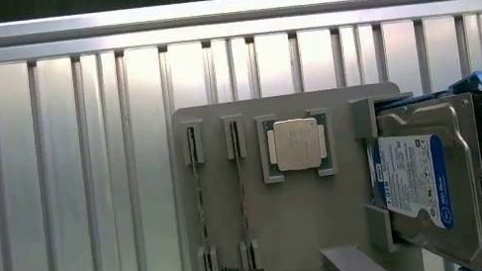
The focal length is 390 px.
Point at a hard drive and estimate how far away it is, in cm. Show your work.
Pixel: (449, 190)
Edge pixels: (436, 97), (459, 264)
Size in the image = sqrt((459 - 436)^2 + (264 - 97)^2) = 169 px
Physical size: about 10.2 cm
Depth = focal length * physical size / size in the image = 390 * 10.2 / 169 = 23.5 cm
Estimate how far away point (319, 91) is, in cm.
35.2
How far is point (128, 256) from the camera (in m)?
0.348
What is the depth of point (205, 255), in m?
0.327
